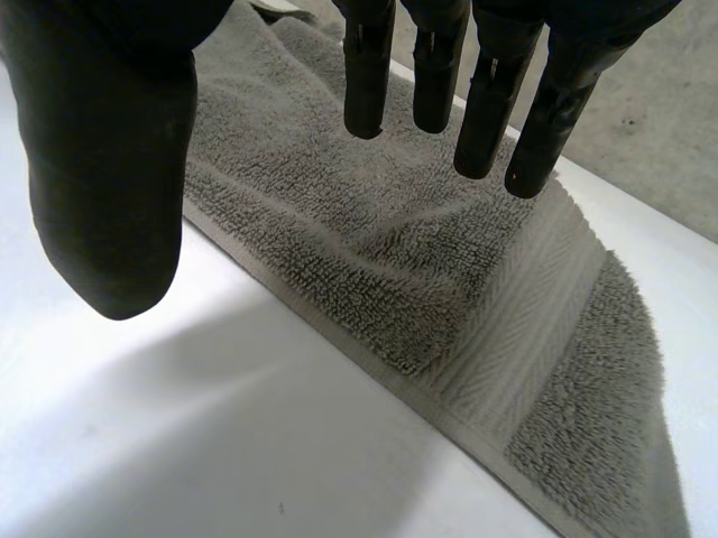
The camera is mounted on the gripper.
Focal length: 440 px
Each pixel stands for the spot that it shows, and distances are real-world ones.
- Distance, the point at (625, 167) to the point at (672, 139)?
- approximately 60 mm
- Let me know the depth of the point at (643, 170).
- approximately 581 mm
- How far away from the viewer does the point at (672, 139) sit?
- approximately 554 mm
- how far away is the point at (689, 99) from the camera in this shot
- approximately 533 mm
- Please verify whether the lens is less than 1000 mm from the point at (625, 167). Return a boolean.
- true
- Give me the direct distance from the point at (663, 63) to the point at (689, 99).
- approximately 54 mm
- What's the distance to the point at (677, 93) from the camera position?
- approximately 539 mm
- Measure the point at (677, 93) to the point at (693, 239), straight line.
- approximately 181 mm
